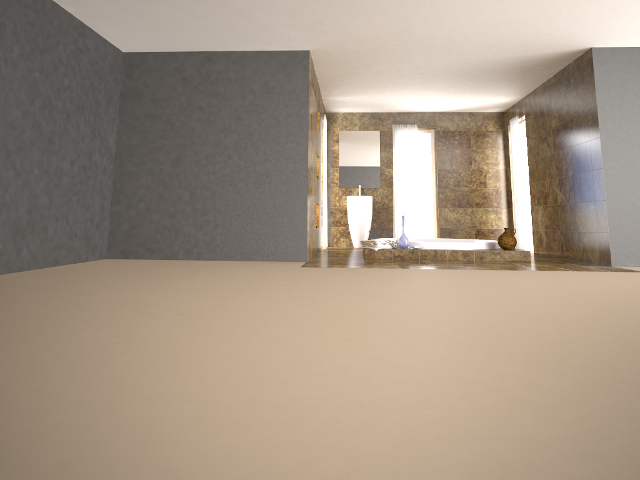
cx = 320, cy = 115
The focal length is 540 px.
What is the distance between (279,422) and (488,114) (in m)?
9.50

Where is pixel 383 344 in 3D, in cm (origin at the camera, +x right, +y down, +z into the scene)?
(24, 86, 203)

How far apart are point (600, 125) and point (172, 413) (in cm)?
610

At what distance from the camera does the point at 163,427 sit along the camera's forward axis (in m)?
1.19

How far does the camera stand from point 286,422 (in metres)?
1.23

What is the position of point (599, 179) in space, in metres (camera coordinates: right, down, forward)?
(3.20, 0.72, 6.18)

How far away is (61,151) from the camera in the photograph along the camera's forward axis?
5.31 meters

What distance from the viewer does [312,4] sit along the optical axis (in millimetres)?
5203

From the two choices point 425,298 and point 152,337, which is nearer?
point 152,337

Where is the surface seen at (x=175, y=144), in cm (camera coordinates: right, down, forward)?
(-172, 34, 646)

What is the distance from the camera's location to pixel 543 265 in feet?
19.5

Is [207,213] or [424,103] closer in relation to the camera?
[207,213]

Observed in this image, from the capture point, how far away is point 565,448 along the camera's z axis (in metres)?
1.10

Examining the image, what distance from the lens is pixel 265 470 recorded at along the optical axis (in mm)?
992

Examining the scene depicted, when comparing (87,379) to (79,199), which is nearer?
(87,379)

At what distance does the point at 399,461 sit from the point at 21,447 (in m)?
0.75

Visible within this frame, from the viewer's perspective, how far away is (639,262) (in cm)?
588

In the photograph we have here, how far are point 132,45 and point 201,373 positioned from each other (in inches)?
215

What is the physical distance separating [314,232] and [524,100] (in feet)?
13.8

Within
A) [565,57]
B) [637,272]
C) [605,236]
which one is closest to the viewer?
[637,272]

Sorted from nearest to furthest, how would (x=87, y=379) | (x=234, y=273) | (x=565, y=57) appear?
(x=87, y=379), (x=234, y=273), (x=565, y=57)

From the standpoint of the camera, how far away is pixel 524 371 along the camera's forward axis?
167 cm

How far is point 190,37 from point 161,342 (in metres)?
4.57
